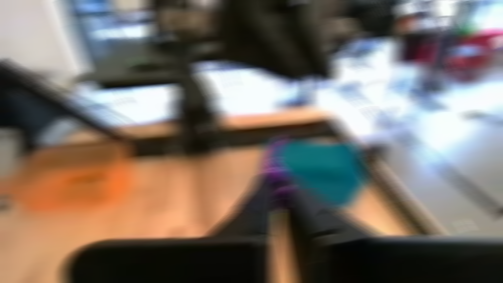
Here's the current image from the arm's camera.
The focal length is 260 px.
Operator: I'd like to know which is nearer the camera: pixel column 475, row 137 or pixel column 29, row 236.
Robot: pixel column 29, row 236
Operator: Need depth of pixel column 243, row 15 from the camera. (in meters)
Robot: 0.17 m
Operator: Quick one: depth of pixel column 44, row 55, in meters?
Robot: 2.76 m
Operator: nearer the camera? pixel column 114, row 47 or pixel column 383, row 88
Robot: pixel column 114, row 47
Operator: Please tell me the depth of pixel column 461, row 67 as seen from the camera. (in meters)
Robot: 3.39 m
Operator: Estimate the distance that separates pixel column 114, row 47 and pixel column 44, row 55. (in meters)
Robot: 2.28 m
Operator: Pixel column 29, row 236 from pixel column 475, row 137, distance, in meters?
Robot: 3.00 m
